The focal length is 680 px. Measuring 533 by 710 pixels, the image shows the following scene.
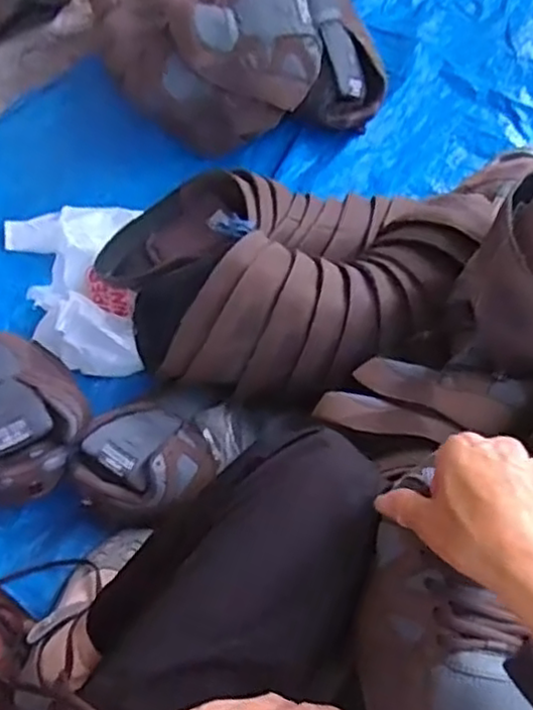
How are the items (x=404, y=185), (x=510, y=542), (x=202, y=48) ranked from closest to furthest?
1. (x=510, y=542)
2. (x=202, y=48)
3. (x=404, y=185)

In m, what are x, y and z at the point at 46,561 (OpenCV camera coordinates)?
(-0.250, 0.235, 0.748)

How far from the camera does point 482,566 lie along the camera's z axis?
29.1 cm

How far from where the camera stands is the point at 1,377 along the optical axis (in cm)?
79.3

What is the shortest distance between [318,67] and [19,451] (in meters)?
0.652

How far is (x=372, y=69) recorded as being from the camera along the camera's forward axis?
1088 millimetres

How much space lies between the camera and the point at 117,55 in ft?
3.331

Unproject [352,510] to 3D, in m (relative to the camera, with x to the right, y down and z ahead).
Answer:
(0.054, 0.100, 0.424)

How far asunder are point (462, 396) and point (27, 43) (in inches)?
39.88

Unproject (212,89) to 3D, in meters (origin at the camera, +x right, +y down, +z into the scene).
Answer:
(-0.074, -0.353, 0.975)

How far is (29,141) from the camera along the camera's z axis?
3.738ft

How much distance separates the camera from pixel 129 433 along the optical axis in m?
0.757

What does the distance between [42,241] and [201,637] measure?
742mm

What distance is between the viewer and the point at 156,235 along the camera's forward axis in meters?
0.915

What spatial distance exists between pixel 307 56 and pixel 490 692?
857 mm

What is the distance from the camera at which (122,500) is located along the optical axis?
2.331 feet

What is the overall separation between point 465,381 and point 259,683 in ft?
1.104

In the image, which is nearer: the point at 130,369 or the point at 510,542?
the point at 510,542

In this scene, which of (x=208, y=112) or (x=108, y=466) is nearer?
(x=108, y=466)

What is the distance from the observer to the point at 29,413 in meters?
0.732

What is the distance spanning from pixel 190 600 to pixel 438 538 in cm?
16.2

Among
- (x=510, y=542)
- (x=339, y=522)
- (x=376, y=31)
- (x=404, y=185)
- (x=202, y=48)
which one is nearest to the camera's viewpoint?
(x=510, y=542)

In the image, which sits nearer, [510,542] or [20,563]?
[510,542]
